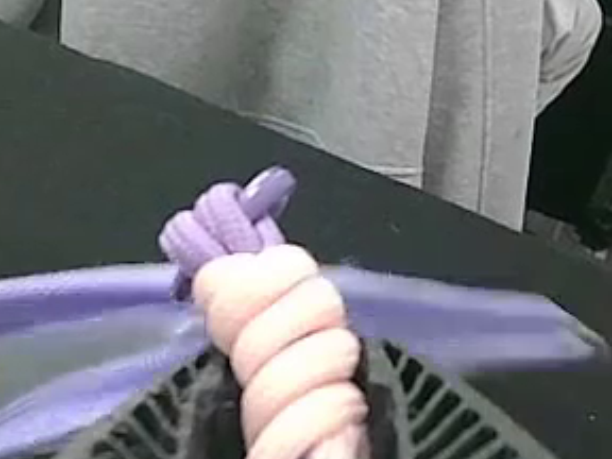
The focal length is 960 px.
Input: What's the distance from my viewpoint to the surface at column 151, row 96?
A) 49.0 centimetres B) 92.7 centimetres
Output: A
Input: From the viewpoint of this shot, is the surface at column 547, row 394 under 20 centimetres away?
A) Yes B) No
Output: B
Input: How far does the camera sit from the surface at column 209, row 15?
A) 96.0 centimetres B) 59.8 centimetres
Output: B
